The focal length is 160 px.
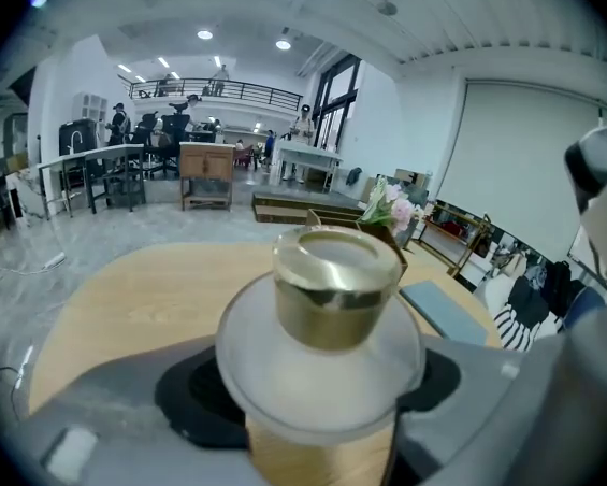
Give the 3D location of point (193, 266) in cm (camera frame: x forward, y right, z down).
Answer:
(27.1, -20.5, 4.2)

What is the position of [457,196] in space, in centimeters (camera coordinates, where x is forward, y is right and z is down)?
(141.0, 176.5, -55.4)

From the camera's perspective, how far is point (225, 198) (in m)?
1.82

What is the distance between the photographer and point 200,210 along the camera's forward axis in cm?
167.2

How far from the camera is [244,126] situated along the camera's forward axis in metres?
5.30

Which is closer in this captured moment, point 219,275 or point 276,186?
point 219,275

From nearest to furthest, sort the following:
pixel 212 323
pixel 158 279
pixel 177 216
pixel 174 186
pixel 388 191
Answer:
pixel 212 323 → pixel 158 279 → pixel 388 191 → pixel 177 216 → pixel 174 186

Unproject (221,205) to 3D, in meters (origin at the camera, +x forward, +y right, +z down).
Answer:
(1.884, -1.013, -0.462)

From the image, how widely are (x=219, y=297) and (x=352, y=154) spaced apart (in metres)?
3.37

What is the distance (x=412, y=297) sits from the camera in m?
0.30

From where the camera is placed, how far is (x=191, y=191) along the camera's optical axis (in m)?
1.75

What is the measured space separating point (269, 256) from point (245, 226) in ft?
4.20

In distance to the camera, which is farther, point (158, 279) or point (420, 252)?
point (420, 252)

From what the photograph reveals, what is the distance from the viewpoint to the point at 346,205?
2.44 metres

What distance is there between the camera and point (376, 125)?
7.388 feet

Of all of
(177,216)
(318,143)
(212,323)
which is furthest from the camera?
(318,143)

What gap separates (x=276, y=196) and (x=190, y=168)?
1045mm

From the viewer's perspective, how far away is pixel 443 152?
138.4 centimetres

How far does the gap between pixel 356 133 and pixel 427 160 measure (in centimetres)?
165.2

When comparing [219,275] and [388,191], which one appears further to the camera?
[388,191]

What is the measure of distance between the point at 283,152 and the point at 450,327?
298.9 cm

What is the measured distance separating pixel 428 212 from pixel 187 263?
216.8cm

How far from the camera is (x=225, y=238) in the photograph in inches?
49.36
